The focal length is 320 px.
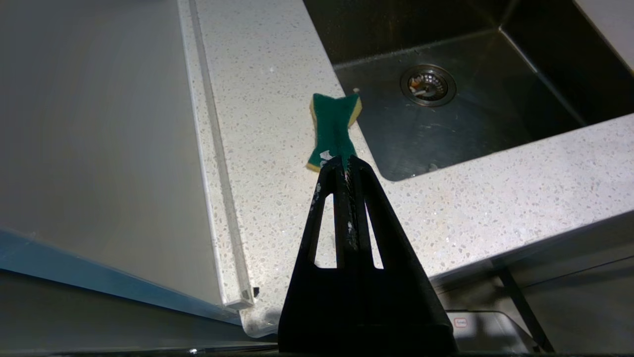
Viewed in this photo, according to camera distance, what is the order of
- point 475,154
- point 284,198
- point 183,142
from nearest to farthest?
point 183,142 < point 284,198 < point 475,154

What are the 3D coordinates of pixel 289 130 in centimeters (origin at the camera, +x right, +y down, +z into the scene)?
(-3.0, -6.1, 36.6)

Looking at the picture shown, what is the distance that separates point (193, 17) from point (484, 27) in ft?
2.099

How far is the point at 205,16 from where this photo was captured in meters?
0.469

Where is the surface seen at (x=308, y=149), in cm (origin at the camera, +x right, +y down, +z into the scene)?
(-0.8, -3.8, 35.5)

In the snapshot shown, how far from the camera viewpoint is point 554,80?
64.2 cm

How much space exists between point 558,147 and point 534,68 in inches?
17.26

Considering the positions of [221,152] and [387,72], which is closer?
[221,152]

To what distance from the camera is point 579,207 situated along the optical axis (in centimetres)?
31.6

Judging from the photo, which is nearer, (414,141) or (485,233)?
(485,233)

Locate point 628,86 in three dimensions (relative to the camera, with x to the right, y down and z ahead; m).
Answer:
(0.510, -0.159, 0.516)

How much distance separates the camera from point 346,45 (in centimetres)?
68.0

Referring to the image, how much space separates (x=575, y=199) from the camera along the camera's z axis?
1.048ft

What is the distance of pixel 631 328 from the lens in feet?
2.278

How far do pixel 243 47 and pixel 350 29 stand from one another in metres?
0.310

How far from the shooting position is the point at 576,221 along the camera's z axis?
309 millimetres

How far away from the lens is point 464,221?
31.2 centimetres

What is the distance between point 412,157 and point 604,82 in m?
0.349

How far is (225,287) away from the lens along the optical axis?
9.92 inches

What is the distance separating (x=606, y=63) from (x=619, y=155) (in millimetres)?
311

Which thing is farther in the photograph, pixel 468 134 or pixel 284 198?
pixel 468 134

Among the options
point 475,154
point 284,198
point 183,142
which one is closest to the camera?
point 183,142

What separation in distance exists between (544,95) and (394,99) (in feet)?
1.000
